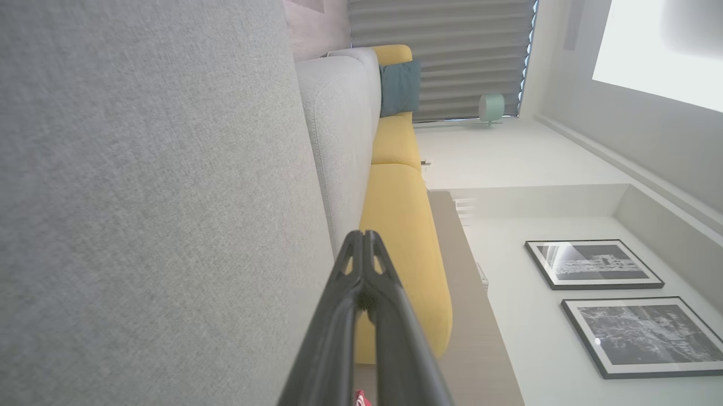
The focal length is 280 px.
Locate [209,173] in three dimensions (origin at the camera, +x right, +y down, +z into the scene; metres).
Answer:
(-0.101, -0.028, 0.183)

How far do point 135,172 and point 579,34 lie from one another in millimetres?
3986

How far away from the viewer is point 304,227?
351 mm

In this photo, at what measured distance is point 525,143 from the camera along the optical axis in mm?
2790

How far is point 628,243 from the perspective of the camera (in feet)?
5.83

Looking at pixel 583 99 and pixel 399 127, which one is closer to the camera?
pixel 399 127

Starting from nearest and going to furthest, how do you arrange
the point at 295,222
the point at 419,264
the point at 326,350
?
the point at 326,350 → the point at 295,222 → the point at 419,264

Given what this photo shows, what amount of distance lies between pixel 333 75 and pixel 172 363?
81.6 centimetres

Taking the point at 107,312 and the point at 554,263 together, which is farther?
the point at 554,263

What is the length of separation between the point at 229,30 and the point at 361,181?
81.6cm

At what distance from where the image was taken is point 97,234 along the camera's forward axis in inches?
4.56

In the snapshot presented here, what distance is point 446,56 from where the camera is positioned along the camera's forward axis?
328.9cm

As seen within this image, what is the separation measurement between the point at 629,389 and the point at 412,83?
2616 millimetres

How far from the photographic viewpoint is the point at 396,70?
2538mm

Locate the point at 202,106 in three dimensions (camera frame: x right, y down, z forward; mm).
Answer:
(-104, -71, 177)

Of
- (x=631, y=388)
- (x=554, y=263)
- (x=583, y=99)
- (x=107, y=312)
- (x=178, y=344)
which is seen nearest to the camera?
(x=107, y=312)

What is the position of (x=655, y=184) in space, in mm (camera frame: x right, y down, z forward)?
(2033, -213, 1810)

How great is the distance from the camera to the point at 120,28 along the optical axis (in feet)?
0.41

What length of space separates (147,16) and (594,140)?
11.222ft

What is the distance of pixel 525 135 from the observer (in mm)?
3008

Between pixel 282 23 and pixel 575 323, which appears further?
pixel 575 323

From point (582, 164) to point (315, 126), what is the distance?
258.0 centimetres

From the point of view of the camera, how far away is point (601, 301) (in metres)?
1.41
